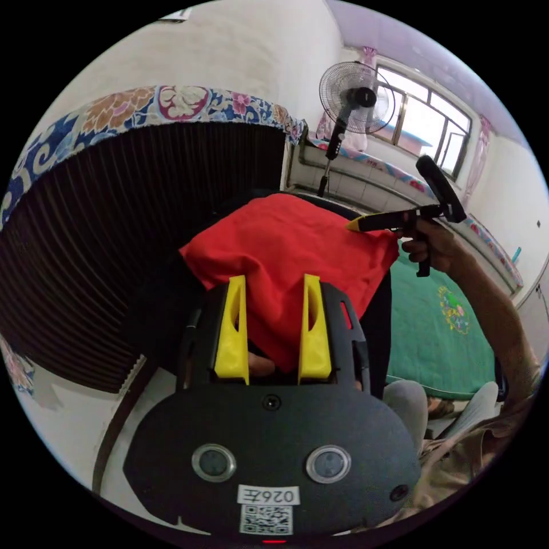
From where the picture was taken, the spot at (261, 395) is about 4.8 centimeters away.
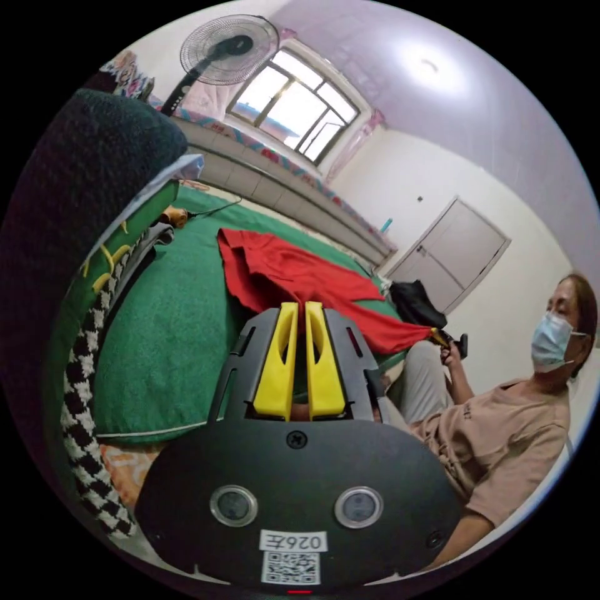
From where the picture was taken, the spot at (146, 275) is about 22.3 centimeters away.
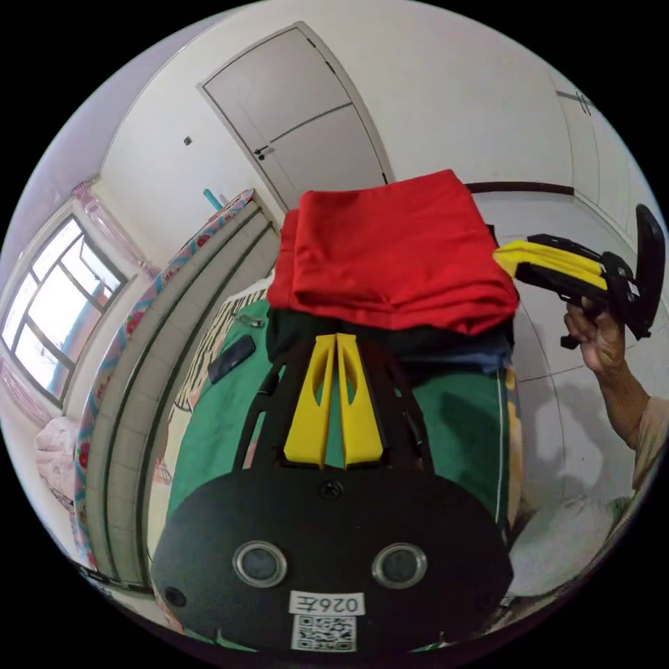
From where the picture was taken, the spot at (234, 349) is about 55.4 centimeters away.
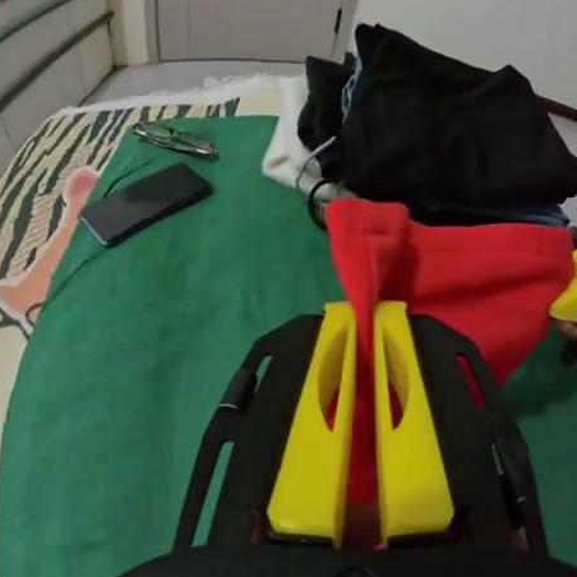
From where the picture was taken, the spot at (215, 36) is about 176.7 centimeters away.
